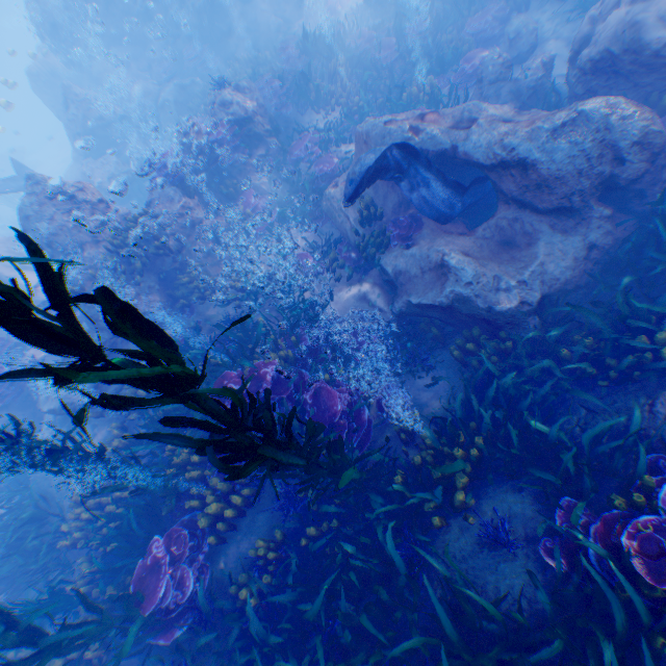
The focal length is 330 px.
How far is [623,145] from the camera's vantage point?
5445 millimetres

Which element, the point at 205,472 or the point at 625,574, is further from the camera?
the point at 205,472

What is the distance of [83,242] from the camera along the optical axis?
29.6 ft

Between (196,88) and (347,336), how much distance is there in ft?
58.1

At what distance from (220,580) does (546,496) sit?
5.58m

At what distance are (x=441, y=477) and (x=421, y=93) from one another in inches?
434

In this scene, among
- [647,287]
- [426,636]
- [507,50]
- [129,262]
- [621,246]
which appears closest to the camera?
[426,636]

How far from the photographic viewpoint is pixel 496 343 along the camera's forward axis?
21.2ft

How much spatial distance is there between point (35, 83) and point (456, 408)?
1297 inches

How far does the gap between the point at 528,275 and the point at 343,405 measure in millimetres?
4190

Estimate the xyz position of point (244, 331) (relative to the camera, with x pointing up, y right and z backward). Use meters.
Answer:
(0.04, -2.21, -8.28)

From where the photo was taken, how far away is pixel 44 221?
8.73 meters

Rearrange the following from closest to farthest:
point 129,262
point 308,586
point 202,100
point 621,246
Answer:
point 308,586 → point 621,246 → point 129,262 → point 202,100

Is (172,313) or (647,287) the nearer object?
(647,287)

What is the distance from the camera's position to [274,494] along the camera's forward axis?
6.49 metres

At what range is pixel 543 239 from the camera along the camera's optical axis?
20.7 feet

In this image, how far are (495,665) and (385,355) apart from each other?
17.2ft

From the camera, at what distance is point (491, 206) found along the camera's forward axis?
25.9 ft

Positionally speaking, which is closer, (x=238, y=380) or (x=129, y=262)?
(x=238, y=380)

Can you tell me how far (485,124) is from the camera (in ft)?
21.8

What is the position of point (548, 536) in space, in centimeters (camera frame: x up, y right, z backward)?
(-268, 284, -438)

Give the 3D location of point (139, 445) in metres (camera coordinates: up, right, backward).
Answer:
(-2.43, -4.16, -7.17)

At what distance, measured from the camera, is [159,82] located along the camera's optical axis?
1944 centimetres
